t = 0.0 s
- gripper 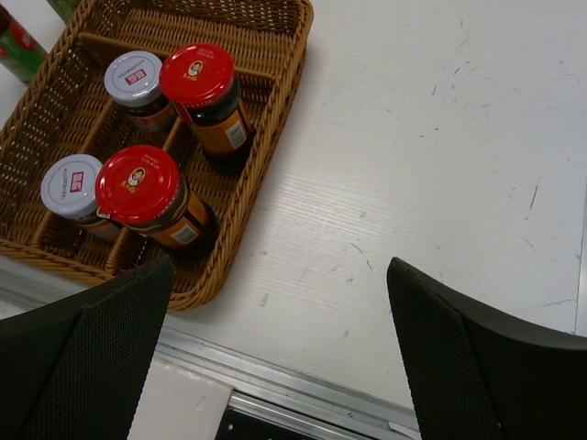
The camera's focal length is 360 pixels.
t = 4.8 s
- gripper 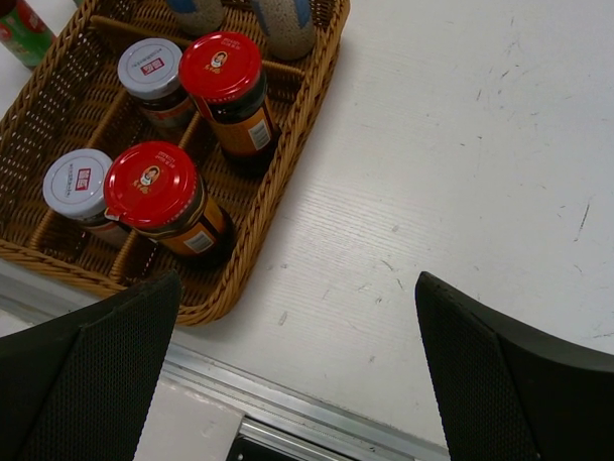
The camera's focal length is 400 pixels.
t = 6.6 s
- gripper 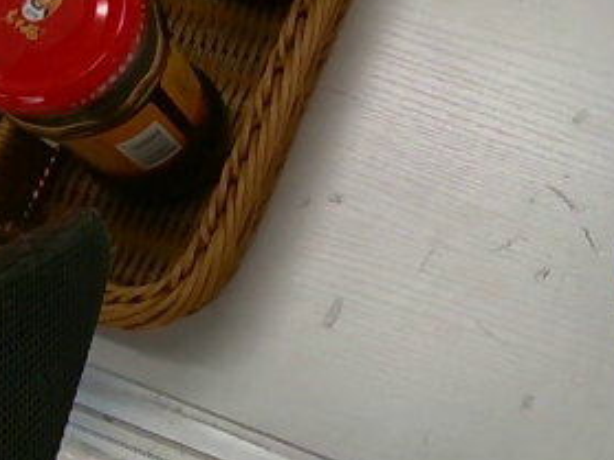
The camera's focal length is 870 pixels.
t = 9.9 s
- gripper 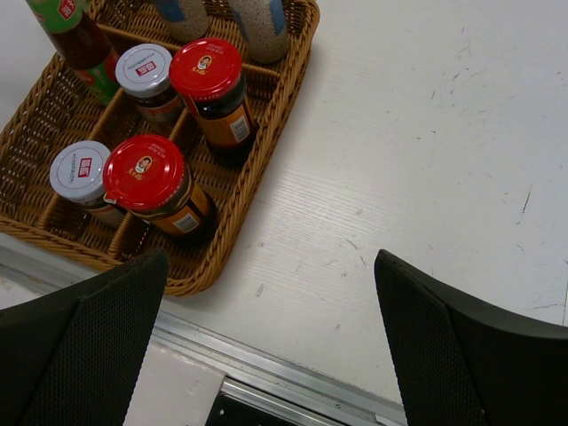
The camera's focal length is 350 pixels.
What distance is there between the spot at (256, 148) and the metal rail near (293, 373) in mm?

237mm

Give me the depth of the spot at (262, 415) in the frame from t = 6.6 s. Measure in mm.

386mm

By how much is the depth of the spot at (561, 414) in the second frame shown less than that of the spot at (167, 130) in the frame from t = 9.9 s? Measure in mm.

359mm

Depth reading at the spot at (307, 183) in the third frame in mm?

402mm

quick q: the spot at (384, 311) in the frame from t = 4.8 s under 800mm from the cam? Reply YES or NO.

YES

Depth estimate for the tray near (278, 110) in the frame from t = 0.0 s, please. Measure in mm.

383mm

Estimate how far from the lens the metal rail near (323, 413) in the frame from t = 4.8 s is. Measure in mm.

354mm

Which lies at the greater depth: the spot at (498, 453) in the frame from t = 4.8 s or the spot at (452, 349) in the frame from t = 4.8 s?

the spot at (452, 349) in the frame from t = 4.8 s

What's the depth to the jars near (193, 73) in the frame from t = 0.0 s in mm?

303mm

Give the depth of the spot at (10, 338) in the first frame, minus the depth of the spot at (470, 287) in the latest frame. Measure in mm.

-305mm

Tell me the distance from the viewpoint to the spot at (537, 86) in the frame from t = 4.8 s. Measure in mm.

446mm

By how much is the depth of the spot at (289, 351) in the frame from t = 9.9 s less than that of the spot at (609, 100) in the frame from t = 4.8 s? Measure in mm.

71mm

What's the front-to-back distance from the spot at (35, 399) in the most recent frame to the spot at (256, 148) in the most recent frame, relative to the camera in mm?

296mm

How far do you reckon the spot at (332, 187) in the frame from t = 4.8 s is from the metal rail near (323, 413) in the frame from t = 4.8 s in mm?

222mm

